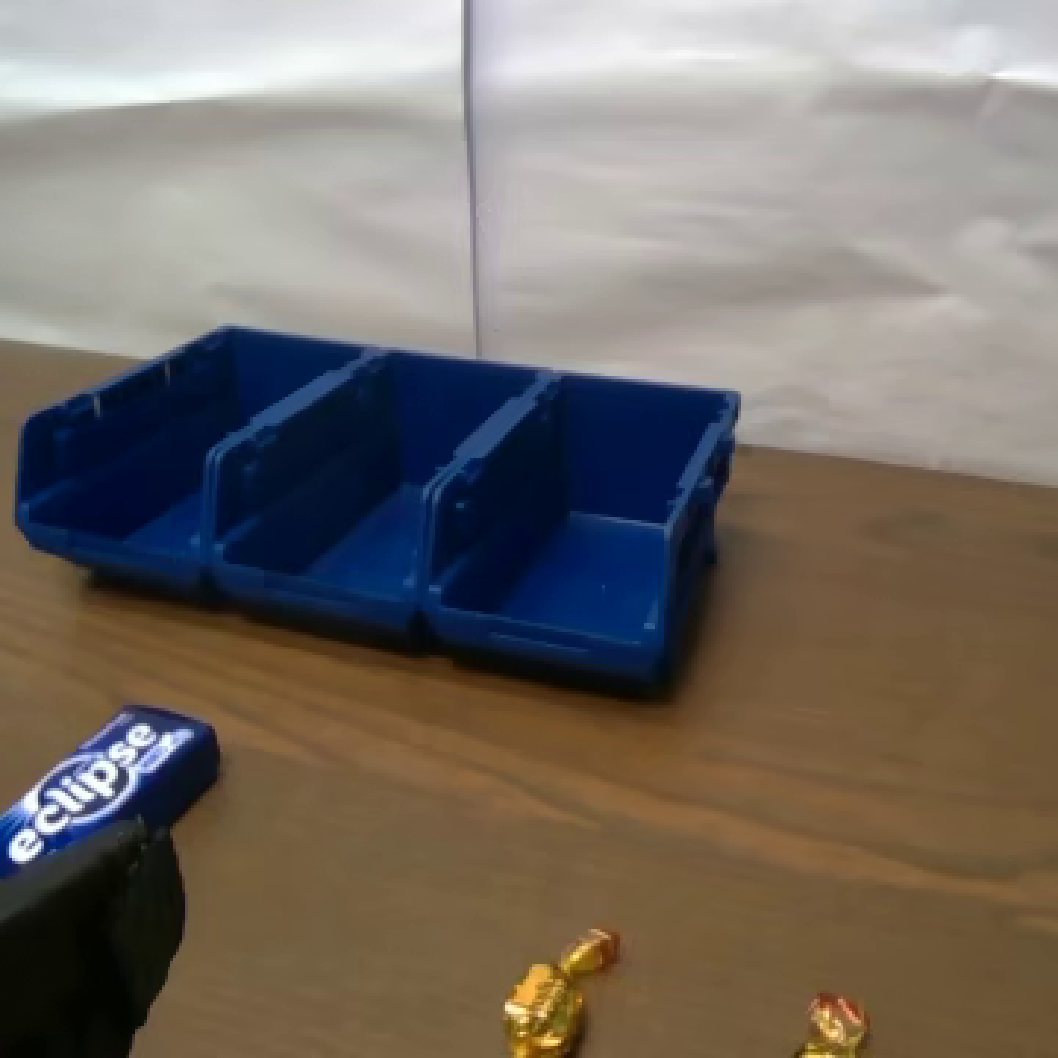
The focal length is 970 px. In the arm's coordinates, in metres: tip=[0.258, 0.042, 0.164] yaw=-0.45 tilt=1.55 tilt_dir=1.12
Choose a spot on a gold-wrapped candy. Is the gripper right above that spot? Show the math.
Gold-wrapped candy: at (545, 997)
Going straight down, the gripper lands: below the picture
Offset right in the picture: about -0.022 m
Offset up in the picture: about 0.097 m
Picture right, in the arm's axes = (cos(yaw), sin(yaw)) = (cos(-0.45), sin(-0.45)) = (0.900, -0.435)
Picture up, in the arm's axes = (-sin(yaw), cos(yaw)) = (0.435, 0.900)
Move = offset right * picture right + offset up * picture up = -0.022 * (0.900, -0.435) + 0.097 * (0.435, 0.900) = (0.022, 0.097) m
Target = tip + move = (0.258, 0.042) + (0.022, 0.097) = (0.280, 0.139) m
Distance to move = sqrt(0.022^2 + 0.097^2) = 0.099 m
Lined up (within 0.02 m)? 0.099 >= 0.02, so no
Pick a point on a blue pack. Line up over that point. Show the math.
Blue pack: at (142, 768)
Going straight down, the gripper lands: below the picture
Offset right in the picture: about -0.159 m
Offset up in the picture: about 0.160 m
Picture right, in the arm's axes = (cos(yaw), sin(yaw)) = (cos(-0.45), sin(-0.45)) = (0.900, -0.435)
Picture up, in the arm's axes = (-sin(yaw), cos(yaw)) = (0.435, 0.900)
Move = offset right * picture right + offset up * picture up = -0.159 * (0.900, -0.435) + 0.160 * (0.435, 0.900) = (-0.074, 0.213) m
Target = tip + move = (0.258, 0.042) + (-0.074, 0.213) = (0.184, 0.255) m
Distance to move = sqrt((-0.074)^2 + 0.213^2) = 0.225 m
Already lined up (within 0.02 m)? 0.225 >= 0.02, so no
